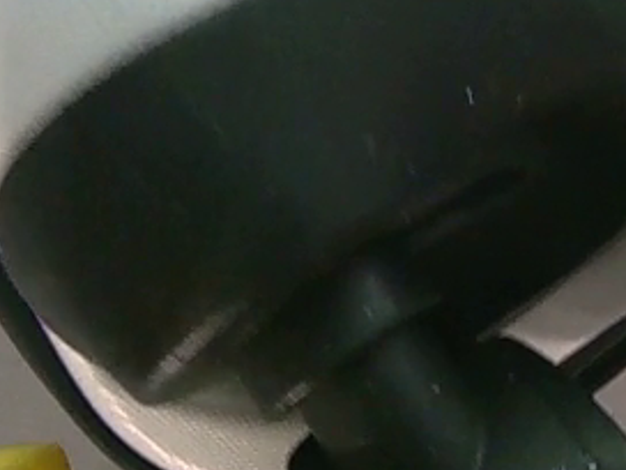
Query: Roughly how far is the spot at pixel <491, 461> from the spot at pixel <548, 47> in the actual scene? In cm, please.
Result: Around 4.6 centimetres, point to point.
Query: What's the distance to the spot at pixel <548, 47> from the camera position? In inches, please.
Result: Somewhere near 3.9 inches.
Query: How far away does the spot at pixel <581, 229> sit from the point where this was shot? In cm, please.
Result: It's roughly 11.0 centimetres from the lens.
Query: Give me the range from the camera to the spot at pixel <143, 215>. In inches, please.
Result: About 3.8 inches.
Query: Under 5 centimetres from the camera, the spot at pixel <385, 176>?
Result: no
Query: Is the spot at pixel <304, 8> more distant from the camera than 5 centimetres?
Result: yes
